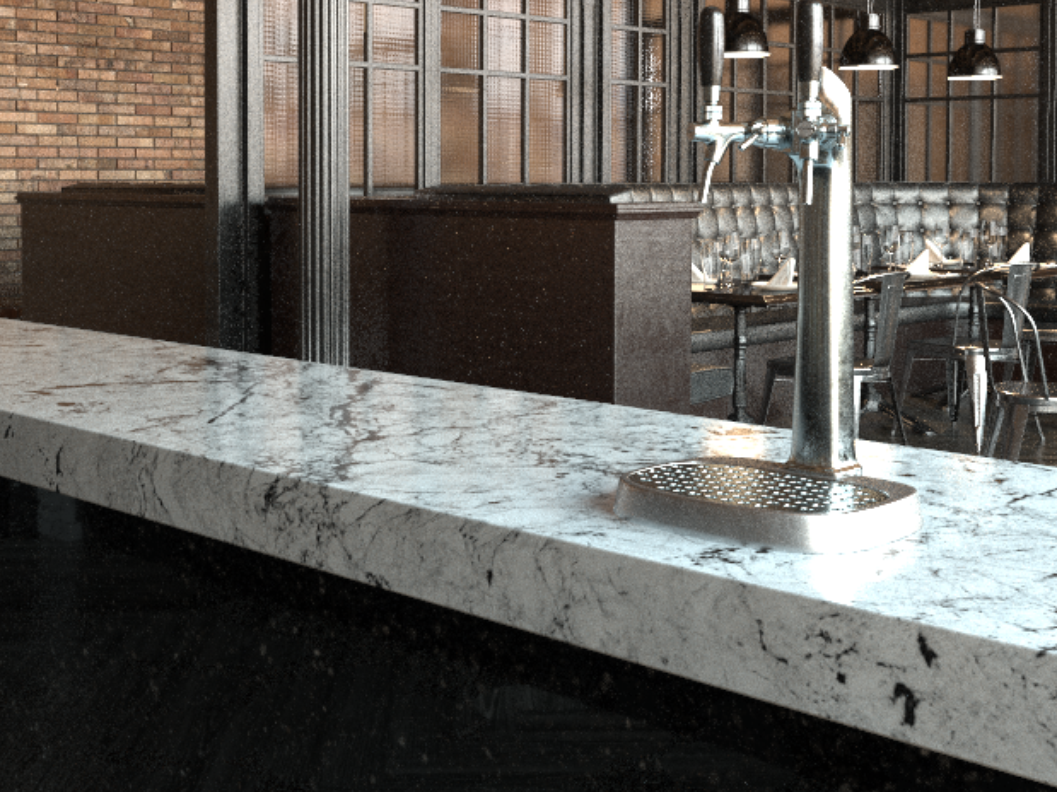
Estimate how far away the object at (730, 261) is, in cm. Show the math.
Edges: (732, 233), (732, 288)
True span: about 24.5 cm
Span in pixels = 288 - 233 = 55 px
Focal length: about 1510 px
Distance from the camera = focal length * true span / span in pixels = 1510 * 24.5 / 55 = 672.6 cm
